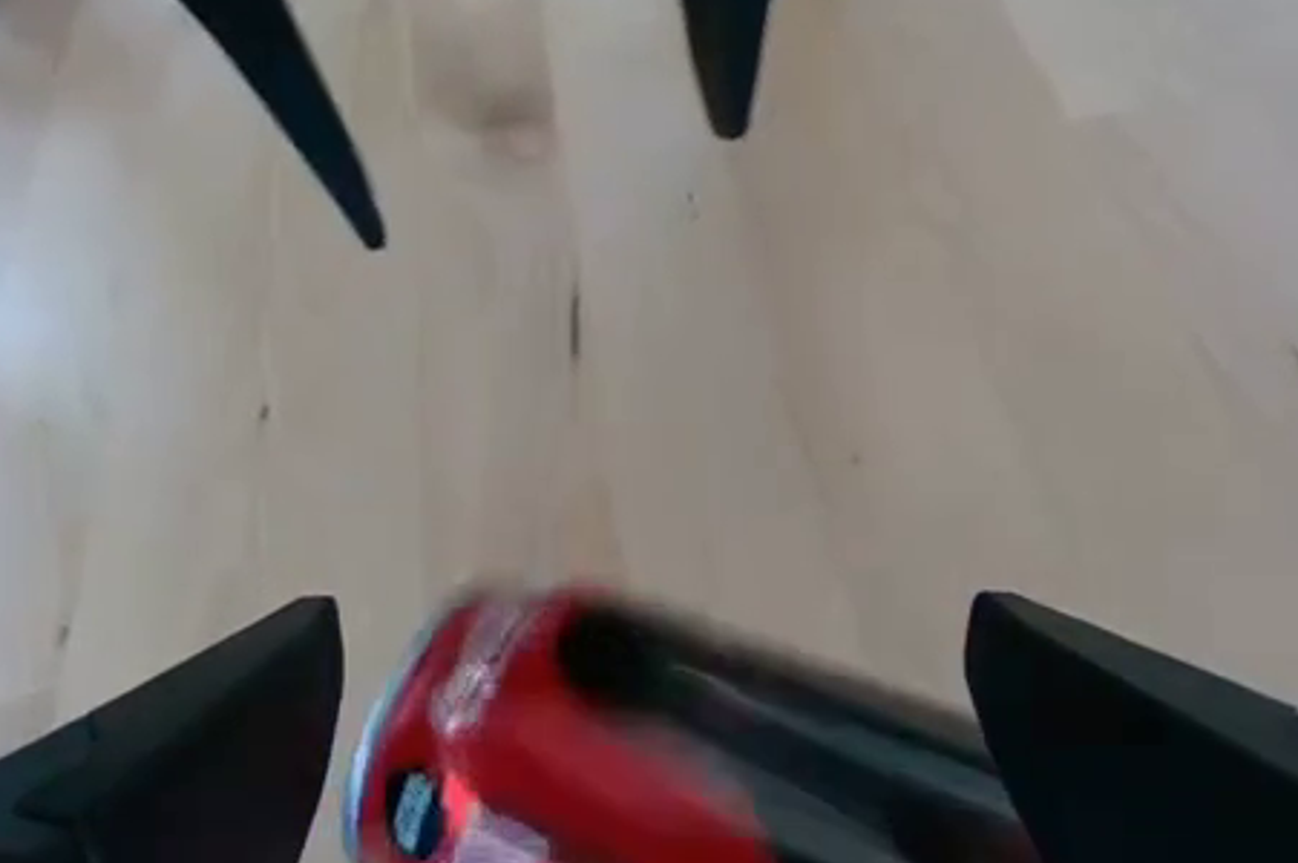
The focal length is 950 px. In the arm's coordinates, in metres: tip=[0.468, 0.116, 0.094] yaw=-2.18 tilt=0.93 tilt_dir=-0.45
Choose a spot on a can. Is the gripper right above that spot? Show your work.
Can: at (571, 801)
Where the gripper would land: (687, 718)
Error right in the image ≈ -0.016 m
Error up in the image ≈ -0.011 m
Image right, in the arm's axes = (cos(yaw), sin(yaw)) = (cos(-2.18), sin(-2.18)) = (-0.572, -0.820)
Image up, in the arm's axes = (-sin(yaw), cos(yaw)) = (0.820, -0.572)
Move = error right * image right + error up * image up = -0.016 * (-0.572, -0.820) + (-0.011) * (0.820, -0.572) = (0.000, 0.019) m
Goal = tip + move = (0.468, 0.116) + (0.000, 0.019) = (0.468, 0.135) m
Distance to move = sqrt(0.000^2 + 0.019^2) = 0.019 m
Lined up (within 0.02 m)? 0.019 < 0.02, so yes
